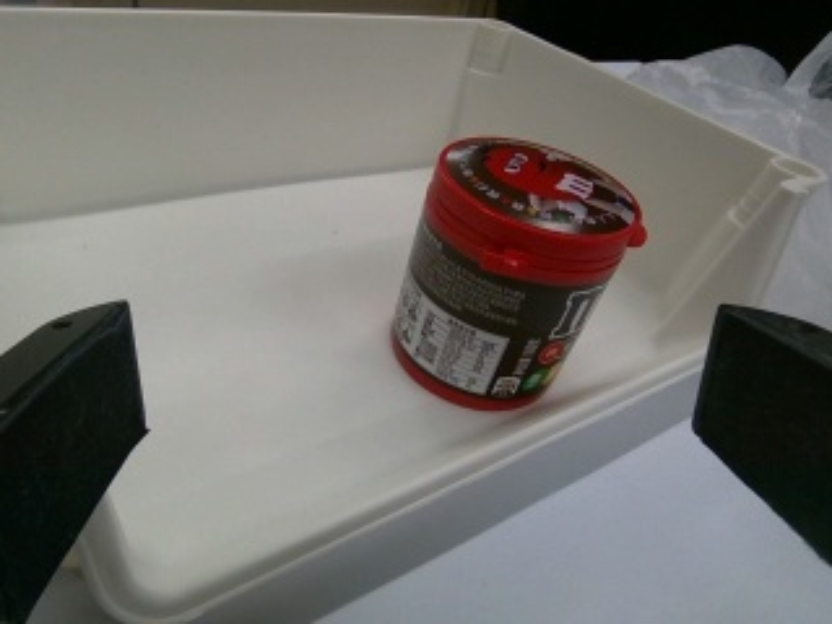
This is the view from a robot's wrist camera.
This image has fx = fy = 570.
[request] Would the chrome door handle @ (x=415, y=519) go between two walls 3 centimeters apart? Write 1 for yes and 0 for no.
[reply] No chrome door handle in this image.
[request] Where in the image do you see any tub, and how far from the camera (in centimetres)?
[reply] (x=516, y=274), 16.2 centimeters
